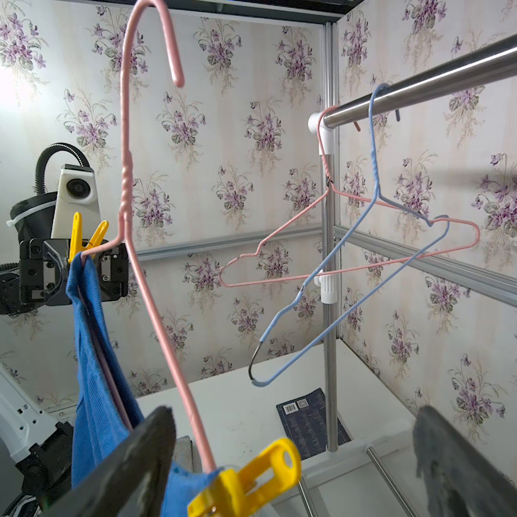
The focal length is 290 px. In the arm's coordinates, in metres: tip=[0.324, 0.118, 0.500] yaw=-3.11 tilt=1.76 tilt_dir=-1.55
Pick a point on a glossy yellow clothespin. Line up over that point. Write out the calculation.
Glossy yellow clothespin: at (226, 499)
Where the gripper would land: (294, 447)
Error right in the picture ≈ -0.021 m
Error up in the picture ≈ -0.009 m
Picture right, in the arm's axes = (cos(yaw), sin(yaw)) = (cos(-3.11), sin(-3.11)) = (-1.000, -0.032)
Picture up, in the arm's axes = (-sin(yaw), cos(yaw)) = (0.032, -1.000)
Move = error right × picture right + error up × picture up = -0.021 × (-1.000, -0.032) + (-0.009) × (0.032, -1.000) = (0.021, 0.010) m
New position = tip + move = (0.324, 0.118) + (0.021, 0.010) = (0.345, 0.128) m
Length of the move = √(0.021² + 0.010²) = 0.023 m
Lined up before the move (within 0.02 m)? 0.023 ≥ 0.02, so no
